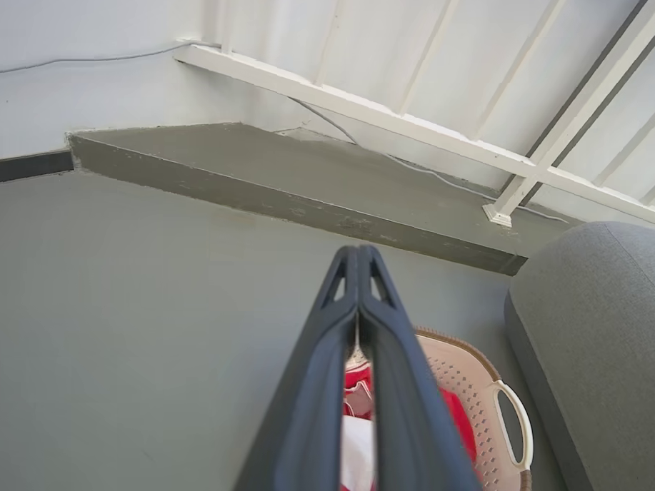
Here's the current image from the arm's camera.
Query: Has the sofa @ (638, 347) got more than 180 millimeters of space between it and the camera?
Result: Yes.
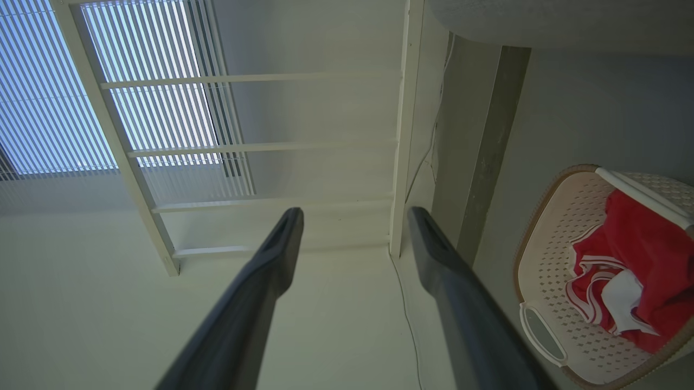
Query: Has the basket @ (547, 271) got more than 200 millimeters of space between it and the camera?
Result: Yes.
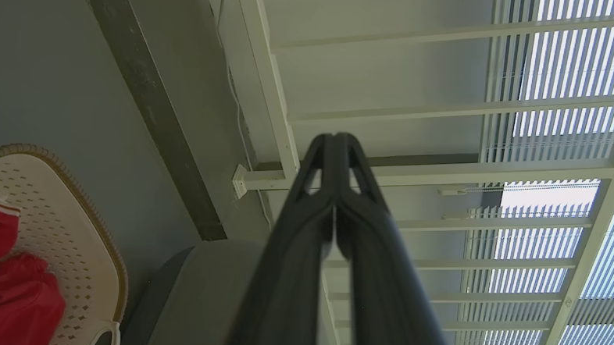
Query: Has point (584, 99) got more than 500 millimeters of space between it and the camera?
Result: Yes.
